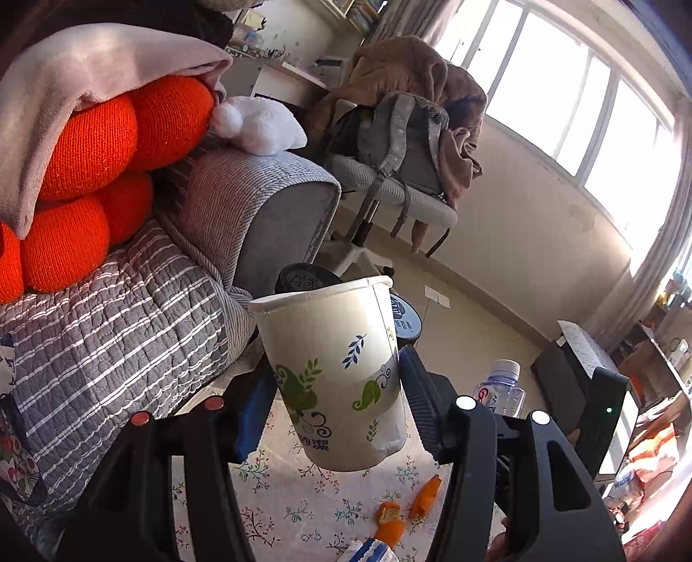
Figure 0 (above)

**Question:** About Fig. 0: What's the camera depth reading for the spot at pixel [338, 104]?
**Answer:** about 75.9 cm

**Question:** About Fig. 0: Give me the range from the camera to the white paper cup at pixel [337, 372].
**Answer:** about 9.0 cm

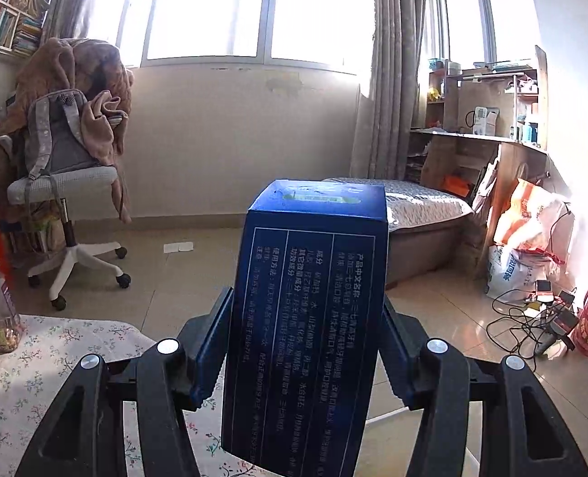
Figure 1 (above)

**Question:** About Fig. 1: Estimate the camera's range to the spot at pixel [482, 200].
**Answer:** about 105.9 cm

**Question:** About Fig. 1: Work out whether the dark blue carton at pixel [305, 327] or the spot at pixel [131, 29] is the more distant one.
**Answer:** the spot at pixel [131, 29]

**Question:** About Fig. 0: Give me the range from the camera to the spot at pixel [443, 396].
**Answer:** about 8.0 cm

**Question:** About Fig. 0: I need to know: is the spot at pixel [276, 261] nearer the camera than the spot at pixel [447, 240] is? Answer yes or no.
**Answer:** yes

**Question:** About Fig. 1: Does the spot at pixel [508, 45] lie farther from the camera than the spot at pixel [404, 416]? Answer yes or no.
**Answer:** yes

